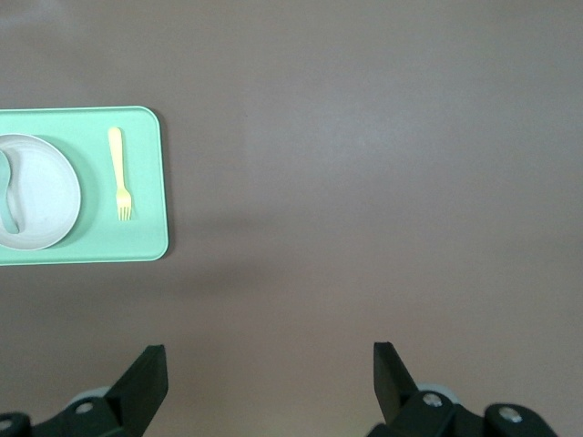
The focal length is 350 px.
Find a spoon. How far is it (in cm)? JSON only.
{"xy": [11, 227], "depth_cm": 60.9}
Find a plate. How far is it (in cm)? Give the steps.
Location: (43, 190)
Edges: (40, 138), (40, 248)
Span in the image = 248 − 138 = 110 px
Physical span ≈ 19.0 cm
Depth = focal length × physical span / span in the image = 350 × 19.0 / 110 = 60.5 cm
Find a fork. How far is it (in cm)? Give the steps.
Location: (116, 146)
Edges: (114, 126), (126, 220)
Span in the image = √((126 − 114)² + (220 − 126)²) = 95 px
Physical span ≈ 16.0 cm
Depth = focal length × physical span / span in the image = 350 × 16.0 / 95 = 58.9 cm
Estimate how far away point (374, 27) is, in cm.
57.9
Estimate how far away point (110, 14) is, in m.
0.572
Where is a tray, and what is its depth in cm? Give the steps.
Location: (100, 238)
Edges: (80, 108), (84, 261)
Span in the image = √((84 − 80)² + (261 − 108)²) = 153 px
Physical span ≈ 26.6 cm
Depth = focal length × physical span / span in the image = 350 × 26.6 / 153 = 60.8 cm
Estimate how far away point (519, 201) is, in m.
0.623
